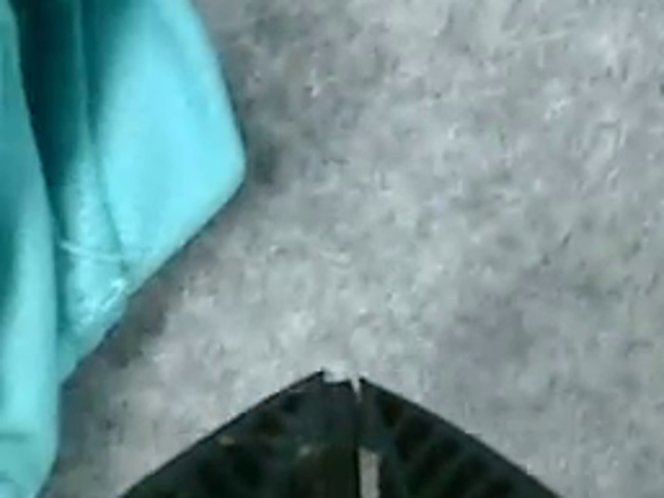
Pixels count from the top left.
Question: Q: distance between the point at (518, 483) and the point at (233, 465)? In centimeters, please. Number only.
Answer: 2.8

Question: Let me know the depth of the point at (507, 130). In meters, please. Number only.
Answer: 0.149

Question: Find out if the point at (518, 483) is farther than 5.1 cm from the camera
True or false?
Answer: True

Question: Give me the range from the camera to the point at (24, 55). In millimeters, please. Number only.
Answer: 140

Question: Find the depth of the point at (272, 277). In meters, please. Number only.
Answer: 0.151

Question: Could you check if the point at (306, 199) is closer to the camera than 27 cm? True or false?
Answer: True

